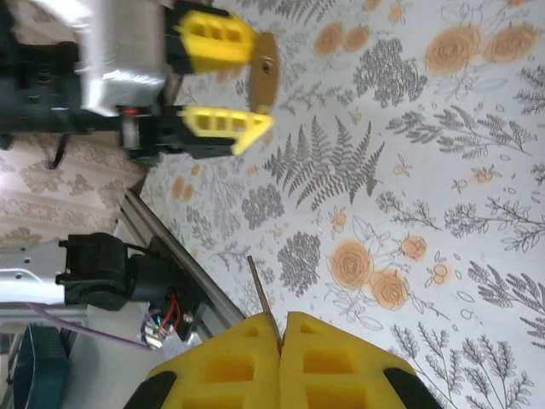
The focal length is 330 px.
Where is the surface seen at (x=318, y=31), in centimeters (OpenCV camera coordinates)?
(5.2, -20.3, 38.8)

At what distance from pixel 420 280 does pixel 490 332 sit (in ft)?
0.17

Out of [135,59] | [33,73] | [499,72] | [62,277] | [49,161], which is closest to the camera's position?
[135,59]

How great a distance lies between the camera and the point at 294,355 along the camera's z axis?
6.8 cm

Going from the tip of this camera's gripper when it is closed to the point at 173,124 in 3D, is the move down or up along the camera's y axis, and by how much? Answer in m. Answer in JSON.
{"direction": "up", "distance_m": 0.084}

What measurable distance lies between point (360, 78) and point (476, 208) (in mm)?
170

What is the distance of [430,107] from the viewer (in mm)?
269

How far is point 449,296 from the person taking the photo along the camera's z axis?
0.23 meters

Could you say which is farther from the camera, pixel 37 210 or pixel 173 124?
pixel 37 210

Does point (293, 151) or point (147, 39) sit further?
point (293, 151)

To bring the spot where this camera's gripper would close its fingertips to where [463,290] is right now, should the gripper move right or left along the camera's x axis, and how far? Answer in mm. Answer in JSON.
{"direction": "right", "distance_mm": 127}

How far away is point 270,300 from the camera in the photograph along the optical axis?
350 millimetres

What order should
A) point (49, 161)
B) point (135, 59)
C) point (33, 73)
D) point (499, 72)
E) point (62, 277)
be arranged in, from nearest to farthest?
point (135, 59) < point (33, 73) < point (499, 72) < point (62, 277) < point (49, 161)

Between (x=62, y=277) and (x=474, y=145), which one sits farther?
(x=62, y=277)

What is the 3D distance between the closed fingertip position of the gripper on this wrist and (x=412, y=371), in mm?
40

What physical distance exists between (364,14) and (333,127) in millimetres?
124

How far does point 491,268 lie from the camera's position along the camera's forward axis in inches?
8.45

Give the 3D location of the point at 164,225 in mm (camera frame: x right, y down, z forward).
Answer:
(-190, 36, 574)

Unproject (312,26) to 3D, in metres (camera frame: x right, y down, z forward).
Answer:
(0.046, -0.213, 0.398)

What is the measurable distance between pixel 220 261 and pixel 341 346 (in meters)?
0.37

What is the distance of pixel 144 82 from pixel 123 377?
0.56 metres

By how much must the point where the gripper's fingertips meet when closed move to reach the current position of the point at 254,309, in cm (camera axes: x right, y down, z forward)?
(-2.4, 8.0, 27.0)

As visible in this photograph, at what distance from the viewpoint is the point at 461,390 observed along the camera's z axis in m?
0.21

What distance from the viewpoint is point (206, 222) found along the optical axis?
0.47m

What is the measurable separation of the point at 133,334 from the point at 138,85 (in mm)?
522

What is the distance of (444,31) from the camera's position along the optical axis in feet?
0.90

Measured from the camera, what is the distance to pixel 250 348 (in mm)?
72
